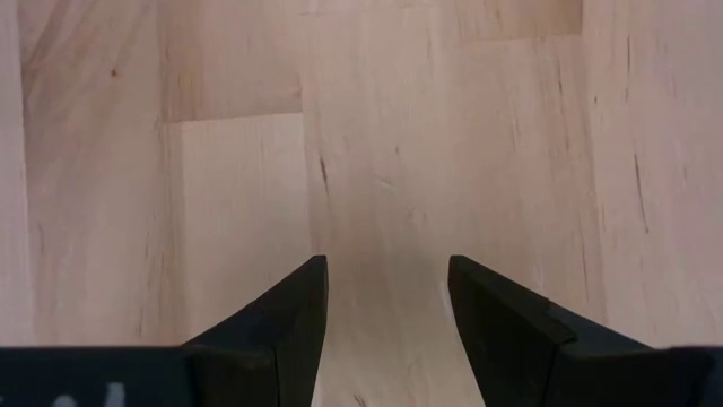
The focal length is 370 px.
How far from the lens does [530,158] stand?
0.384ft

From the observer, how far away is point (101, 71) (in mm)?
117

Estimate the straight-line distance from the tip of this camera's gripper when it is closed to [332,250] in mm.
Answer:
20

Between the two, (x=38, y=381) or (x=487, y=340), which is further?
(x=487, y=340)

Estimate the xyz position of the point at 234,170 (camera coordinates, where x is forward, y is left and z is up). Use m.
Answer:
(0.116, 0.039, 0.011)

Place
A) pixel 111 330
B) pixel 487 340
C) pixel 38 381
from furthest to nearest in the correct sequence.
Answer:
1. pixel 111 330
2. pixel 487 340
3. pixel 38 381

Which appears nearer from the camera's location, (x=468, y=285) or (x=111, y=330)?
(x=468, y=285)

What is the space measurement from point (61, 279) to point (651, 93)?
19.9cm

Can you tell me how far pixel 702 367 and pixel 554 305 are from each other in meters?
0.036

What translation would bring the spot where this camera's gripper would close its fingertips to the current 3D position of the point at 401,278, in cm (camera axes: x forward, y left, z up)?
(0.6, -0.3, -0.4)

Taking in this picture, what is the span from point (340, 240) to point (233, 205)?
0.036m

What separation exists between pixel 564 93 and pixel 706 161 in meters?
0.052

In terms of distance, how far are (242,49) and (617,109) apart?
12.3 cm

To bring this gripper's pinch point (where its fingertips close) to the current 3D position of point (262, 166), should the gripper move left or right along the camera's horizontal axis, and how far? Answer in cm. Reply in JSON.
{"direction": "left", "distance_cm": 4.1}

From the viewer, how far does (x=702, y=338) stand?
116 mm

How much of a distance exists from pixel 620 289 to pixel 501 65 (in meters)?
0.082

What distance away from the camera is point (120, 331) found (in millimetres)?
115

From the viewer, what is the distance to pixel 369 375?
0.115 metres

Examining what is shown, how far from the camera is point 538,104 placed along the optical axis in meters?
0.117

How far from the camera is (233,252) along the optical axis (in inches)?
4.54

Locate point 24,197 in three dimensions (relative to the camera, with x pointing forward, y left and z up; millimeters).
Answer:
(116, 107, 3)

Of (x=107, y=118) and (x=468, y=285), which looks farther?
(x=107, y=118)

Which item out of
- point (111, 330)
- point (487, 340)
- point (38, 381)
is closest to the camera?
point (38, 381)

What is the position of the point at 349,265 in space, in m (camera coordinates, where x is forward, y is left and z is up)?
(0.115, 0.003, -0.019)

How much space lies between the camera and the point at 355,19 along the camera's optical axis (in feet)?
0.385

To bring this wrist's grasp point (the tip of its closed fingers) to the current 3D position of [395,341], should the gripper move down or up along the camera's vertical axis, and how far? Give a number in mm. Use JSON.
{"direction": "down", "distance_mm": 24}

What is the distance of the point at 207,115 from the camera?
117mm
